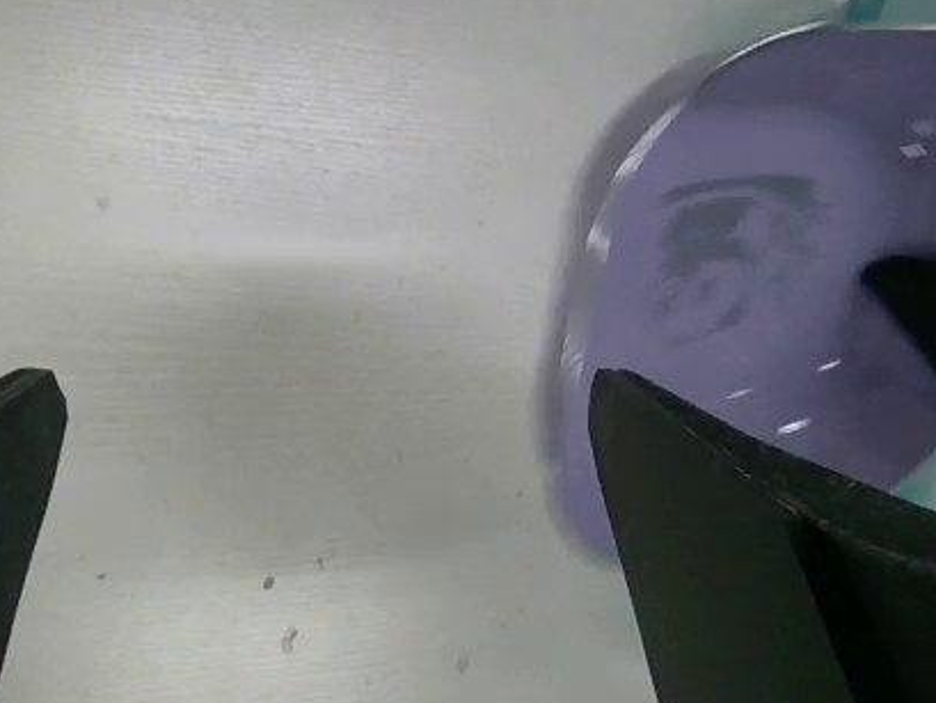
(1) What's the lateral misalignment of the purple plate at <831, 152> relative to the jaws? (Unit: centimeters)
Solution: Right by 14.4 centimeters
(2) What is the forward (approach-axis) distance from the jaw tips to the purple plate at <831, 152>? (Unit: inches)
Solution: 4.4 inches
